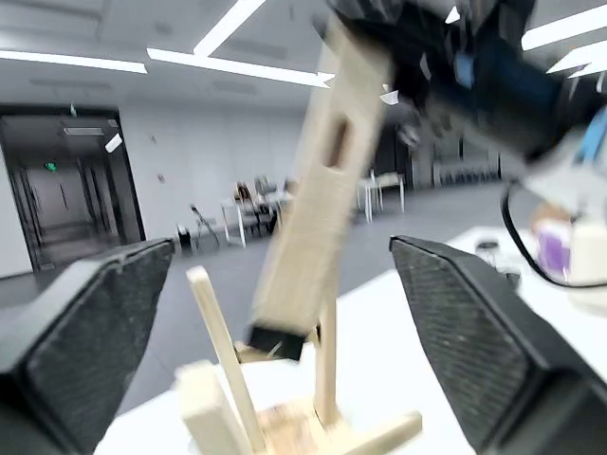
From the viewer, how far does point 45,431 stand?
0.06 meters

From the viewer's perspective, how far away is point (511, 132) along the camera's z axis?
0.21 m

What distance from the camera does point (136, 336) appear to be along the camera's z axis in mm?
84

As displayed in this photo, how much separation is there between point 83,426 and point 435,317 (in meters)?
0.10

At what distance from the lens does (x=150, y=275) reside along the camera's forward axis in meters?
0.09

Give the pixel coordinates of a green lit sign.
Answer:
(50, 166)

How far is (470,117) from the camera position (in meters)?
0.21

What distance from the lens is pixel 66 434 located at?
66mm

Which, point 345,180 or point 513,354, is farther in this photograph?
point 345,180

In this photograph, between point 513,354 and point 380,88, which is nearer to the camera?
point 513,354

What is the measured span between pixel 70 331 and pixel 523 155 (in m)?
0.29

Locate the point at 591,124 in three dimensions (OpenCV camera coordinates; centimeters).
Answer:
(20.0, -7.5, 19.2)

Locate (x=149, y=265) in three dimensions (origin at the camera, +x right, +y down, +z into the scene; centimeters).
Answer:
(-4.5, 0.9, 8.9)

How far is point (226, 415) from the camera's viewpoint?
20.8cm

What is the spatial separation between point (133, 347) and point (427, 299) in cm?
8.6

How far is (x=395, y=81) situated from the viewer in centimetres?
20.4
